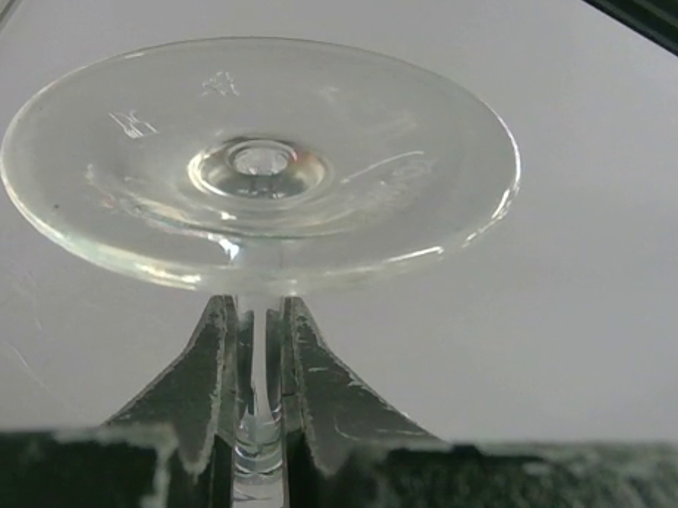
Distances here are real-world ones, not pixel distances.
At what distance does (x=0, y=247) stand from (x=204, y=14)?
36.2 cm

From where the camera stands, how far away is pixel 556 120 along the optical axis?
69.9cm

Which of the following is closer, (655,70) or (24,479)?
(24,479)

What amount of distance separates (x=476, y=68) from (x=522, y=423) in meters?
0.38

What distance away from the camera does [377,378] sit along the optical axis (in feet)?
2.29

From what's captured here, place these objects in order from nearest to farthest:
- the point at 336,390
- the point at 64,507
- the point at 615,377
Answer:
the point at 64,507, the point at 336,390, the point at 615,377

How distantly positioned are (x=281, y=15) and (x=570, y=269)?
0.42 m

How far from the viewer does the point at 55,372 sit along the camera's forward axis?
2.326 ft

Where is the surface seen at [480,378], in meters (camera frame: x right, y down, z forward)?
(0.147, 0.131, 0.696)

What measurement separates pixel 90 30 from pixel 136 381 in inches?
16.24

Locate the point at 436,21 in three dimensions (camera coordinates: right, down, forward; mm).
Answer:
(105, -256, 706)

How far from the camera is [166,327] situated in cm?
70.7

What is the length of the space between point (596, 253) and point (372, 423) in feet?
2.20

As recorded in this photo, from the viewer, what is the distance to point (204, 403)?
0.277 feet

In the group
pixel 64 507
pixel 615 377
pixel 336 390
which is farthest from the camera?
pixel 615 377

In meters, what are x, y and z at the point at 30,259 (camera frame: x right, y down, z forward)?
(-0.361, 0.006, 0.713)

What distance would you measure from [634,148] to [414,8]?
0.910 ft

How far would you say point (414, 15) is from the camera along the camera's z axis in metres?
0.71

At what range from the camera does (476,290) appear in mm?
698

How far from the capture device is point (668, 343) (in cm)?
69.1

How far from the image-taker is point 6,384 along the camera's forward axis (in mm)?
710

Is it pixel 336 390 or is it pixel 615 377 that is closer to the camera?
pixel 336 390

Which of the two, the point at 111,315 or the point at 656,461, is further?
the point at 111,315
